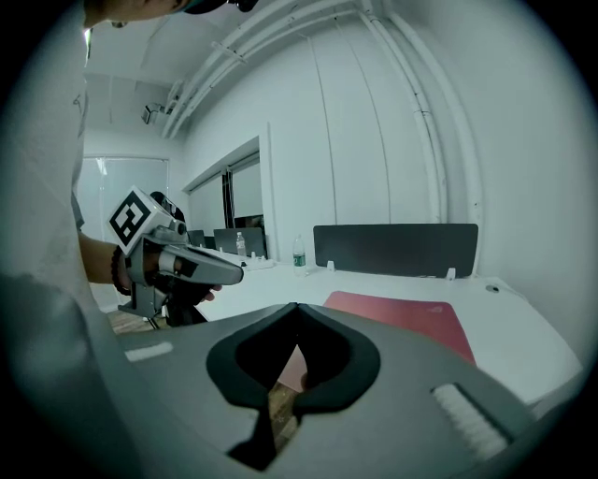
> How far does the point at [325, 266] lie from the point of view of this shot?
78.0 centimetres
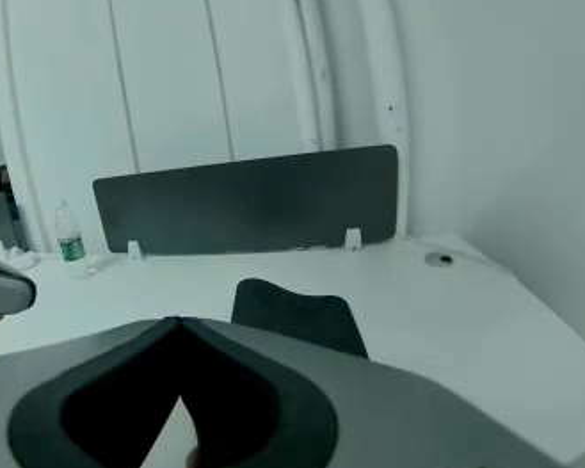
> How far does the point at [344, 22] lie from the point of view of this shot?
61.9 centimetres
